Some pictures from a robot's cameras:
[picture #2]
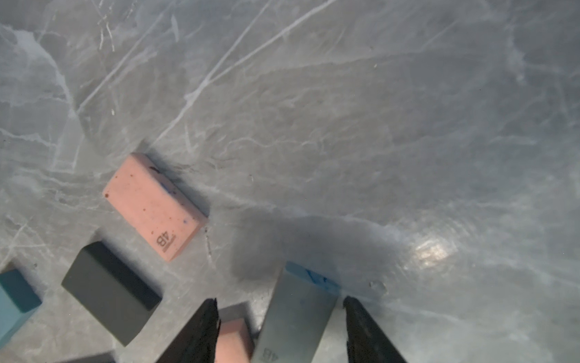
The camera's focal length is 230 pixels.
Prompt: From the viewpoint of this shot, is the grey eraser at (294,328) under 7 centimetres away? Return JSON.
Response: {"value": false}

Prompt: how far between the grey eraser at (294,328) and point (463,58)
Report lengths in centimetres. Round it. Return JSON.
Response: {"value_cm": 12}

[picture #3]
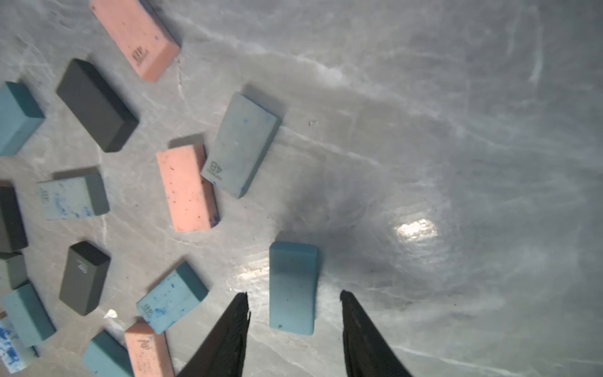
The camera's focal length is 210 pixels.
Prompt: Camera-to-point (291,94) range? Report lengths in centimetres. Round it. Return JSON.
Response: {"value_cm": 11}

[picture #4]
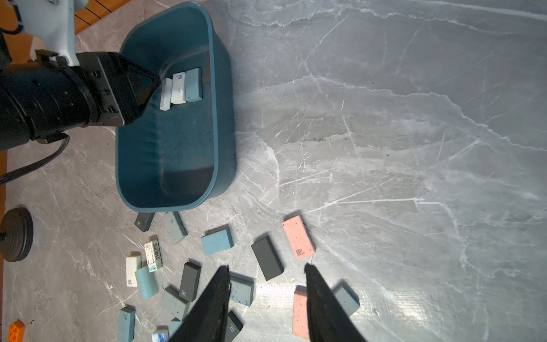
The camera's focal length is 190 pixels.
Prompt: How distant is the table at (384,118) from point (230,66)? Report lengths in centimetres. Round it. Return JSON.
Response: {"value_cm": 22}

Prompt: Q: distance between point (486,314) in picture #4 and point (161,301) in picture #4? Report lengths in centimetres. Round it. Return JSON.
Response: {"value_cm": 40}

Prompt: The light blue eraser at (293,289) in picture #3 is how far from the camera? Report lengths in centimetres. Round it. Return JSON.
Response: {"value_cm": 11}

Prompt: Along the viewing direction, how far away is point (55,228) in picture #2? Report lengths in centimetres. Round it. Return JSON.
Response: {"value_cm": 12}

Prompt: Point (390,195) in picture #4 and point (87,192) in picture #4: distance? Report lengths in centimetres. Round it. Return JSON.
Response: {"value_cm": 53}

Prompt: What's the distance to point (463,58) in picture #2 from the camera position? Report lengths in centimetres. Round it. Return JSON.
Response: {"value_cm": 9}

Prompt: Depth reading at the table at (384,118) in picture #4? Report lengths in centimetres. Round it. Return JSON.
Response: {"value_cm": 22}

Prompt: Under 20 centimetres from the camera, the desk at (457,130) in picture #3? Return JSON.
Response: {"value": true}

